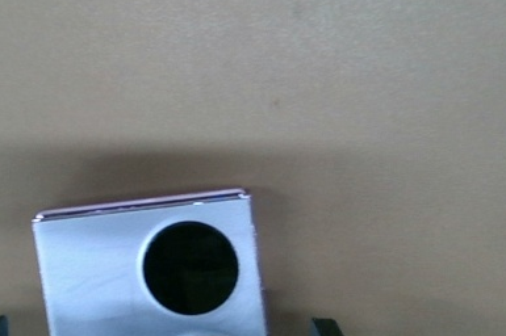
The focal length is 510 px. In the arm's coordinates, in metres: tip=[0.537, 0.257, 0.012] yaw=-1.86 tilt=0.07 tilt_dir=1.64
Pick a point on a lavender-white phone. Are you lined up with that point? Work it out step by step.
Lavender-white phone: at (155, 322)
Going straight down, the gripper lands at: (162, 320)
Error right in the image ≈ -0.002 m
Error up in the image ≈ -0.001 m
Image right, in the arm's axes = (cos(yaw), sin(yaw)) = (cos(-1.86), sin(-1.86)) = (-0.285, -0.958)
Image up, in the arm's axes = (-sin(yaw), cos(yaw)) = (0.958, -0.285)
Move = error right · image right + error up · image up = -0.002 · (-0.285, -0.958) + (-0.001) · (0.958, -0.285) = (0.000, 0.002) m
Target = tip + move = (0.537, 0.257) + (0.000, 0.002) = (0.537, 0.259) m
Length of the move = √(0.000² + 0.002²) = 0.002 m
Lined up (within 0.02 m)? 0.002 < 0.02, so yes
